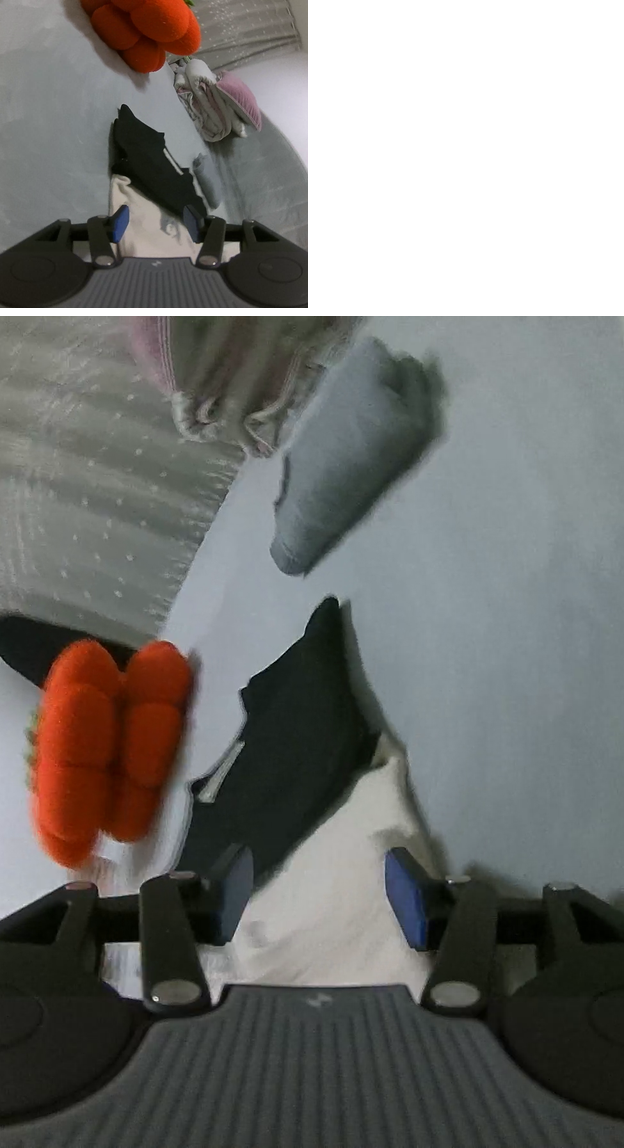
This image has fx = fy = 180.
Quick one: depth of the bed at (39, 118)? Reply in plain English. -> I'd estimate 5.5 inches.
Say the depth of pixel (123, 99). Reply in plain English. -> It's 13.0 inches away.
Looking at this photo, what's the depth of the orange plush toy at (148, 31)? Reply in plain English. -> It's 12.7 inches away.
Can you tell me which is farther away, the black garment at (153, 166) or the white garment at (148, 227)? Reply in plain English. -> It's the black garment.
